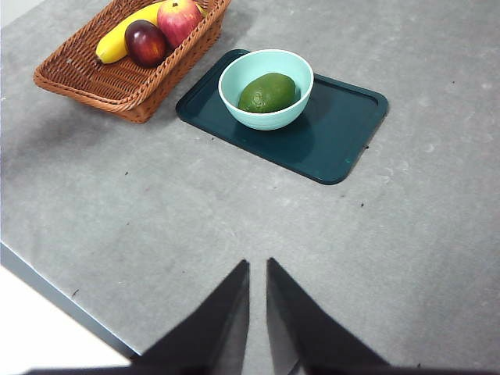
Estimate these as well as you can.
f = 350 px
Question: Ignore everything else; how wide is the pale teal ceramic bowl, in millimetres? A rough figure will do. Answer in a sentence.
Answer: The width across the pale teal ceramic bowl works out to 116 millimetres.

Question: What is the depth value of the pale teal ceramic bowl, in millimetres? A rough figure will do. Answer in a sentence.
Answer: From the lens, the pale teal ceramic bowl is about 425 millimetres away.

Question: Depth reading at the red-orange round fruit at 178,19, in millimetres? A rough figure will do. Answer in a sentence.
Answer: The z-distance from the camera to the red-orange round fruit at 178,19 is 525 millimetres.

